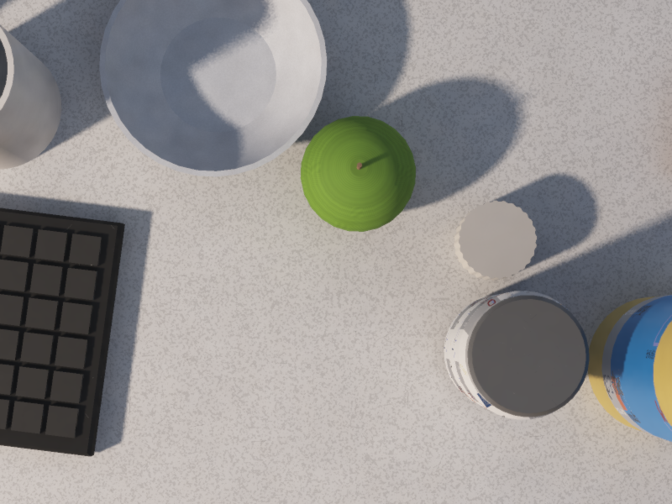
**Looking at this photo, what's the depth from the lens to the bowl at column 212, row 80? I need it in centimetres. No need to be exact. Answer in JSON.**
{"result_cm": 73}

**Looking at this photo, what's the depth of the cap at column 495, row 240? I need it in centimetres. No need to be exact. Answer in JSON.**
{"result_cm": 70}

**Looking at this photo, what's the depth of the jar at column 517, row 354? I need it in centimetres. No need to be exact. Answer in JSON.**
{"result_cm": 61}

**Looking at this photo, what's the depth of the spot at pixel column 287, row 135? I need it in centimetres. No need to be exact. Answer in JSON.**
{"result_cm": 70}

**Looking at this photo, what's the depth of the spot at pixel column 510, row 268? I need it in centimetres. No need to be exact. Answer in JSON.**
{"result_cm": 70}

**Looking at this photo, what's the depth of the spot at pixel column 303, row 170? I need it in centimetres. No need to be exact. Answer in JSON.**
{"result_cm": 69}

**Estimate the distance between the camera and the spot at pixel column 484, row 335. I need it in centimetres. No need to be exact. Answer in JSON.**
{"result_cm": 62}

